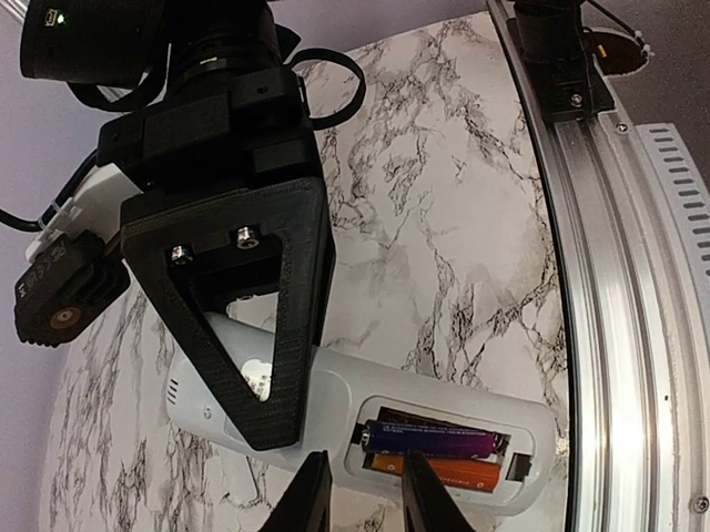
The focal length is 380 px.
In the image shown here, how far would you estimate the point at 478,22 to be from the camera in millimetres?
397

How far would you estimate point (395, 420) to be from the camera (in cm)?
10.9

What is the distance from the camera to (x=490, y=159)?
29.0cm

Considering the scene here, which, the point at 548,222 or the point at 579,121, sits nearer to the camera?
the point at 548,222

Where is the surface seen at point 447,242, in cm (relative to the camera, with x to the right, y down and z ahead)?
(6.4, -2.4, 27.4)

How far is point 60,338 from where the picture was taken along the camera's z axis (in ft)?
0.417

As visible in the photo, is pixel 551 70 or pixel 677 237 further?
pixel 551 70

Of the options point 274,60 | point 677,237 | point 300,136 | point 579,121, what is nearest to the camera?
point 300,136

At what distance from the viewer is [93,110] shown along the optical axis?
594mm

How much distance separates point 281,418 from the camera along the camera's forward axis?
0.337ft

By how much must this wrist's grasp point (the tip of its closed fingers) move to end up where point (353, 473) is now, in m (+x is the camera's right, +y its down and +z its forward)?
(-0.004, 0.011, 0.015)

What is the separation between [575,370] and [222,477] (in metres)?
0.276

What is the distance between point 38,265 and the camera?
11.1 cm

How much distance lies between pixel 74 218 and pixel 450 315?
222 mm

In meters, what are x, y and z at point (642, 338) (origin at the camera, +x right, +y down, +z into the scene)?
(0.169, 0.039, 0.180)

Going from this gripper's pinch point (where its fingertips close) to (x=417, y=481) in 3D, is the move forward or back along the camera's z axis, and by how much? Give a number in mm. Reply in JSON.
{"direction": "back", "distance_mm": 19}

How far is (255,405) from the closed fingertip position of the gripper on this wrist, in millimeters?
37

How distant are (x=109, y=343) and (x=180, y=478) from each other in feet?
0.848

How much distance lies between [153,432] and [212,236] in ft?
1.084

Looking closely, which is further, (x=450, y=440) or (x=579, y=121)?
(x=579, y=121)

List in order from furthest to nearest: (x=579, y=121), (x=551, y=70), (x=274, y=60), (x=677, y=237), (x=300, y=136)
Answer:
1. (x=551, y=70)
2. (x=579, y=121)
3. (x=677, y=237)
4. (x=274, y=60)
5. (x=300, y=136)

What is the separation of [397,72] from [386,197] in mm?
202

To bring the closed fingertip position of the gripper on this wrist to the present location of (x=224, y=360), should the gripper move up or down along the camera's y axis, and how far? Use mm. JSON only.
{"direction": "up", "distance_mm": 27}

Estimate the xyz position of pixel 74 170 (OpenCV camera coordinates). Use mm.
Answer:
(-560, -203, 564)

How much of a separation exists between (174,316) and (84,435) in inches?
18.62

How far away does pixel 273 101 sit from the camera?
0.092m

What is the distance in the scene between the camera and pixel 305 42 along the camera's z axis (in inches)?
20.26
